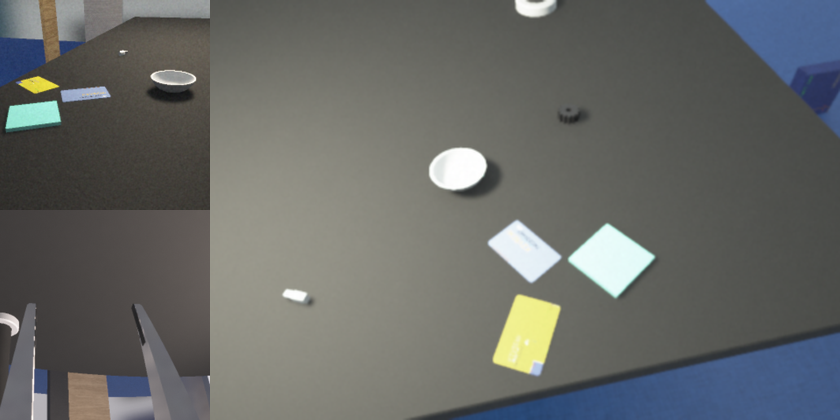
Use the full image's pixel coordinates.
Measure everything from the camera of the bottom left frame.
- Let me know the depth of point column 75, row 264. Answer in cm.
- Roughly 42.1 centimeters.
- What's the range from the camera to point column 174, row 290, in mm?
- It's 542 millimeters away.
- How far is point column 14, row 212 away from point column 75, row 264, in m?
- roughly 0.155 meters
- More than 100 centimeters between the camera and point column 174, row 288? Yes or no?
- no
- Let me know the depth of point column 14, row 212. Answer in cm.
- I'd estimate 30.5 centimeters.
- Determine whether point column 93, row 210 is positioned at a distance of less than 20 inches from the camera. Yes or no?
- yes
